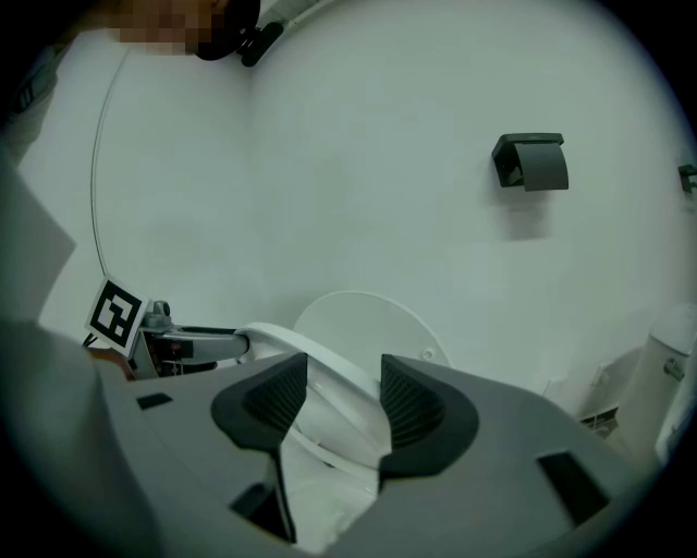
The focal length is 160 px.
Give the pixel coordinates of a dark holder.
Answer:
[532,162]

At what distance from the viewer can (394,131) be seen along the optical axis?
40.1 cm

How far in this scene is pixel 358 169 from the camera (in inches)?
19.12

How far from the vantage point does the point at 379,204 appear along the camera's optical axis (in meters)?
0.482

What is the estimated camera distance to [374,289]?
54.9cm

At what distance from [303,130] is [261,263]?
2.237 feet

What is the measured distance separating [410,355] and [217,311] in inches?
30.69

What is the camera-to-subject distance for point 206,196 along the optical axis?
0.576 m

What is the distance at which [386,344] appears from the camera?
237mm

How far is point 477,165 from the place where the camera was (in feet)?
1.056

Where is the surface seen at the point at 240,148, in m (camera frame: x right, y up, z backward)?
(-0.624, 0.735, -0.704)

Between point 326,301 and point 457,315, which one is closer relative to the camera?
point 326,301

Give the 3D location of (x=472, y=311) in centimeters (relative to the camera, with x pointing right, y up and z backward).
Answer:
(36.0, -10.3, -40.5)

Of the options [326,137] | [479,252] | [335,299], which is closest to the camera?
[335,299]

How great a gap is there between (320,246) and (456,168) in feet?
1.699

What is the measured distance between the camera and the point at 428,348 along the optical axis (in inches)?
7.88

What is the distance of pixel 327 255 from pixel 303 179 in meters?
0.333

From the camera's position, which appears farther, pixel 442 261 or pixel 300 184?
pixel 300 184
